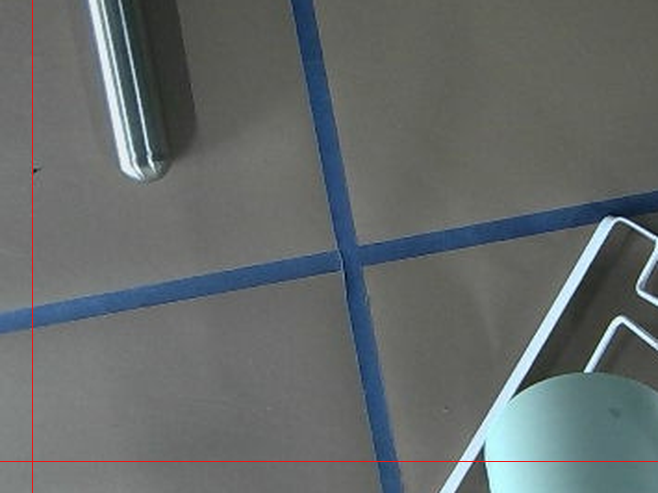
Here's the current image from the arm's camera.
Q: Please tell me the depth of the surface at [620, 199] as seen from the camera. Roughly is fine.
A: I'd estimate 16 inches.
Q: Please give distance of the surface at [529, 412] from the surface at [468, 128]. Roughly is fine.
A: I'd say 6 inches.
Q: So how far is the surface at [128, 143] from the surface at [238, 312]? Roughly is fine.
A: They're about 4 inches apart.
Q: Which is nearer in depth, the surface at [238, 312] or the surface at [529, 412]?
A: The surface at [529, 412] is closer.
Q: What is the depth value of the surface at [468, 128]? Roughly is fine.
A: 16 inches from the camera.
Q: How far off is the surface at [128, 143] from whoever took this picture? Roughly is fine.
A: It's about 15 inches away.
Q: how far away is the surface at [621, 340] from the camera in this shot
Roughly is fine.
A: 16 inches or so.
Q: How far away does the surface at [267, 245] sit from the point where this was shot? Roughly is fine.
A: Estimated at 16 inches.
